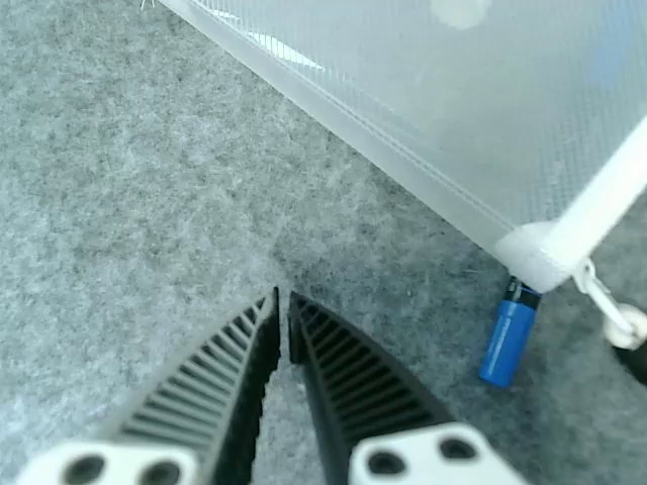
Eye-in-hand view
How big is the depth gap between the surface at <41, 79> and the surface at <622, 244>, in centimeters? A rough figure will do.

Just about 4 cm.

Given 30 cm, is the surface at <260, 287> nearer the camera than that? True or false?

True

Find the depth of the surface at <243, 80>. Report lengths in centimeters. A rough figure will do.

18 cm.

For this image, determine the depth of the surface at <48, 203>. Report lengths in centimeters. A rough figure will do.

The depth is 18 cm.

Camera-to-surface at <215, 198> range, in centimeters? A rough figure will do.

It's roughly 17 cm from the lens.

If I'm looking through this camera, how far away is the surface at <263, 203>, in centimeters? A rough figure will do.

Roughly 17 cm.

